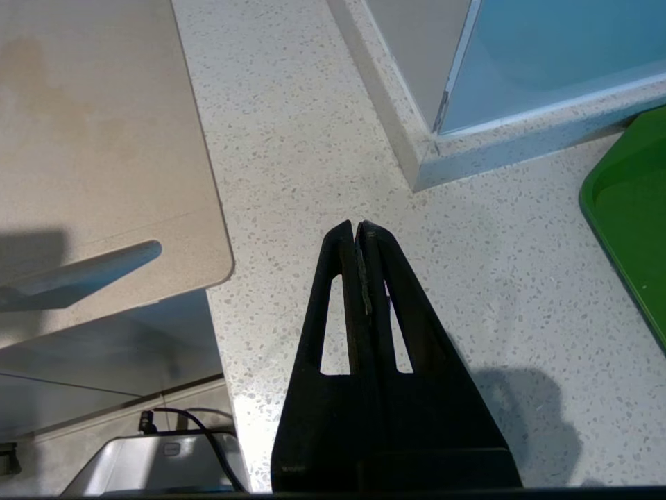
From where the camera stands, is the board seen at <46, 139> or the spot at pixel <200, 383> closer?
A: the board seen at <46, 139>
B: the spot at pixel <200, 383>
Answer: A
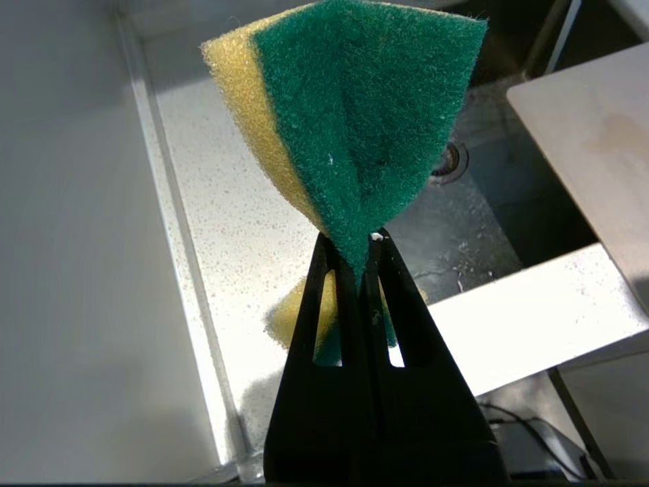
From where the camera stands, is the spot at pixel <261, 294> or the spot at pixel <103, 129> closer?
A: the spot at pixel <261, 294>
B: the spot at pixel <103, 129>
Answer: B
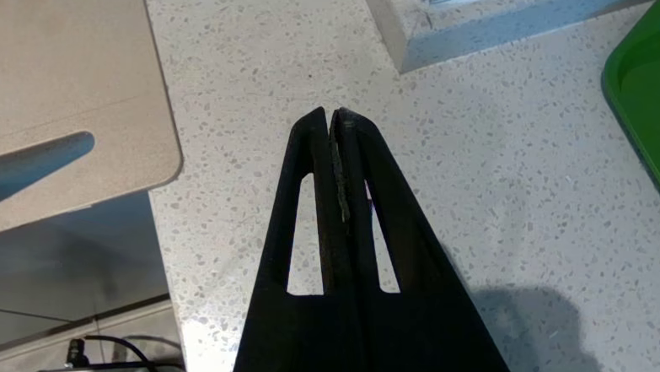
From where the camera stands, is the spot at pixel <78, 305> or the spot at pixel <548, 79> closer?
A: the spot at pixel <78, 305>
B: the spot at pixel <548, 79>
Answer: B
